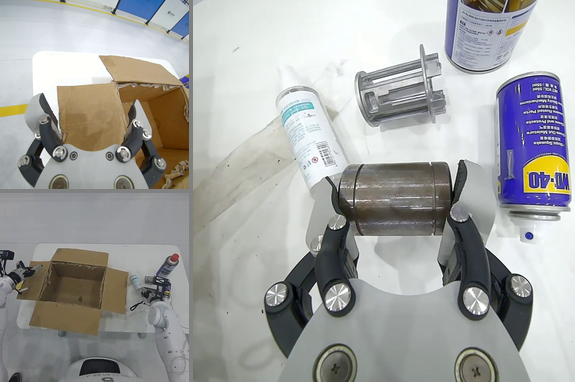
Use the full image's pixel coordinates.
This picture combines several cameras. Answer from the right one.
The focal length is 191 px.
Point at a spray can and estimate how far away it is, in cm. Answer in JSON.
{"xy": [533, 145], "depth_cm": 11.7}
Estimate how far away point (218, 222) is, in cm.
18.8
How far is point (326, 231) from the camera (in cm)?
8.4
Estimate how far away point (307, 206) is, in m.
0.177
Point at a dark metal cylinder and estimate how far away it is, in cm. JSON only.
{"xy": [394, 203], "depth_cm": 10.7}
